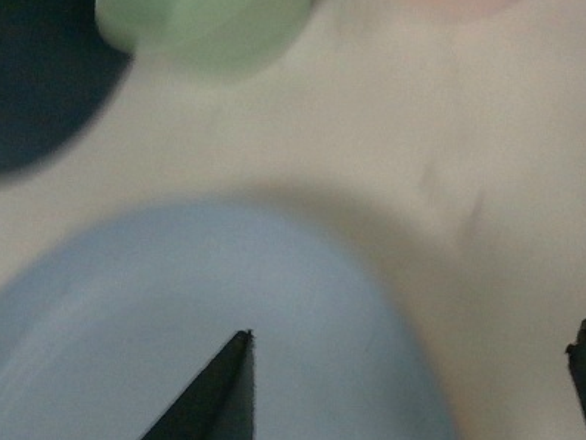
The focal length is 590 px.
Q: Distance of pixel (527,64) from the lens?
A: 228mm from the camera.
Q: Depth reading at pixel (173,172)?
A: The depth is 290mm.
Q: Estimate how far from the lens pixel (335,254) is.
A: 204mm from the camera.
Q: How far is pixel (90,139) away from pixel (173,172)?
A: Around 71mm.
